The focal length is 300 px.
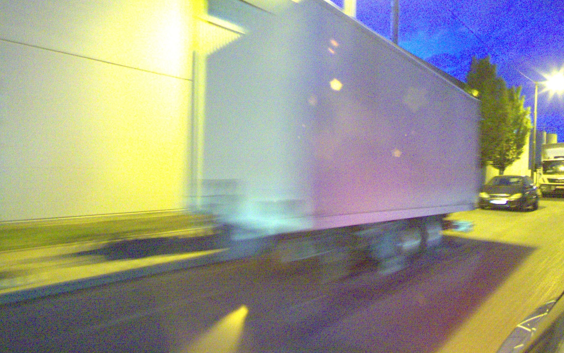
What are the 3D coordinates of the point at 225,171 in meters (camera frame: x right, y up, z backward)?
(-0.78, 0.07, -4.18)

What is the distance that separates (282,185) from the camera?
3.33m

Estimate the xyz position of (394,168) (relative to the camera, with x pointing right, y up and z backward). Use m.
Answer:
(1.68, 0.12, -4.56)

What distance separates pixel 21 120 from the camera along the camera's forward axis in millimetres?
6712

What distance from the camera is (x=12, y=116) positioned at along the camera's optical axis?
6.61 metres

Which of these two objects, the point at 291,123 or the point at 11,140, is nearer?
the point at 291,123

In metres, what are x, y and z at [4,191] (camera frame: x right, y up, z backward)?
(-5.99, -0.31, -6.57)

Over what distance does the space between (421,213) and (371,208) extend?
157 cm

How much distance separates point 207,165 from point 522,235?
7670 mm

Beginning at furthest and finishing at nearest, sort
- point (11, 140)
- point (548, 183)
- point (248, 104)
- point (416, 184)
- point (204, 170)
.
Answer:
point (548, 183), point (11, 140), point (416, 184), point (204, 170), point (248, 104)

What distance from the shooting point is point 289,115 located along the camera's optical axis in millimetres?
3273

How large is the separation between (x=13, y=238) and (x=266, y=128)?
570 centimetres

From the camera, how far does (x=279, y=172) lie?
336 centimetres

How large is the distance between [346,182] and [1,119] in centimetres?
741

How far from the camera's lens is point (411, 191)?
4.89 metres

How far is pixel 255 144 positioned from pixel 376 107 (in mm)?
1801

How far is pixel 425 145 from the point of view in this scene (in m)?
5.27

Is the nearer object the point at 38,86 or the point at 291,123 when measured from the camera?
the point at 291,123

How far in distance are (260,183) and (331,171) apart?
846 mm

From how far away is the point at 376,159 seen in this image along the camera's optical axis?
166 inches

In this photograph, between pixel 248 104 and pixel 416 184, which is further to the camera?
pixel 416 184

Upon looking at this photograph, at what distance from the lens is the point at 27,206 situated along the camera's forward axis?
682cm

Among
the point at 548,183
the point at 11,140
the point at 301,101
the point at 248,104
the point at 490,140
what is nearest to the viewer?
the point at 301,101
